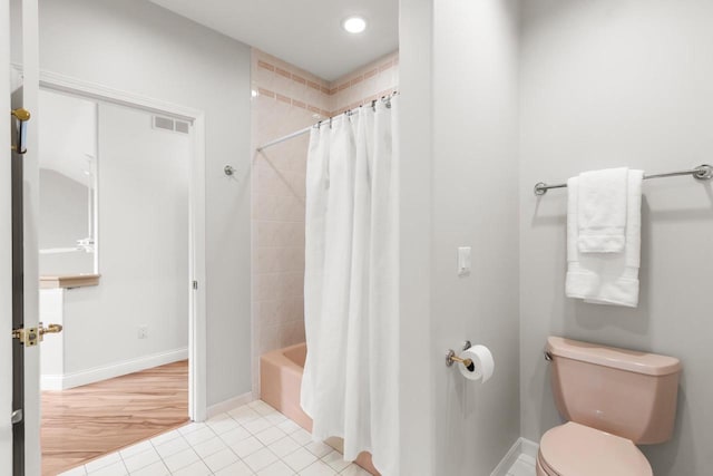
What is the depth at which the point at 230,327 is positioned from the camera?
2297 millimetres

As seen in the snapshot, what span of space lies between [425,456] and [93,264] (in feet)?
11.5

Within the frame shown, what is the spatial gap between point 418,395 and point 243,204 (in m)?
1.77

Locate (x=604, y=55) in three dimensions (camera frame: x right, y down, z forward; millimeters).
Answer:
(1141, -841, 1509)

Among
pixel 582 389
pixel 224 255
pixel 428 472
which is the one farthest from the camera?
pixel 224 255

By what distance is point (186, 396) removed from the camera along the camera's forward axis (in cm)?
258

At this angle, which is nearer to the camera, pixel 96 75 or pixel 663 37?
pixel 663 37

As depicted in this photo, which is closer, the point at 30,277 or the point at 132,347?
the point at 30,277

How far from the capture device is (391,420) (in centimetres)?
151

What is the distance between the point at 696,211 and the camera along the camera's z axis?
130 centimetres

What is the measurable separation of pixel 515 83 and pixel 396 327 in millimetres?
1407

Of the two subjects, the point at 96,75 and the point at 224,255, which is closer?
the point at 96,75

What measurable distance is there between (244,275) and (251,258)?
0.14 meters

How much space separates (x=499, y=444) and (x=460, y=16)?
1.95 meters

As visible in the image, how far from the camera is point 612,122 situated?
1.49 m

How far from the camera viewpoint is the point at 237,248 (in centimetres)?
235

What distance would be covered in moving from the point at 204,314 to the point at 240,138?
1.25 metres

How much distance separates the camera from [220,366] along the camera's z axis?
2244mm

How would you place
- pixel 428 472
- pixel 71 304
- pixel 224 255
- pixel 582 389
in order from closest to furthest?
pixel 428 472 → pixel 582 389 → pixel 224 255 → pixel 71 304

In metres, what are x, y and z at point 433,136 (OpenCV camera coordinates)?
(0.27, -0.36, 1.15)

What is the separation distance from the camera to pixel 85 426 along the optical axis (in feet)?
6.98

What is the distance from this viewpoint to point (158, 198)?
3.25 meters

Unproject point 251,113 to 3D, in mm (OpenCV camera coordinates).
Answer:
(-778, -922, 2422)
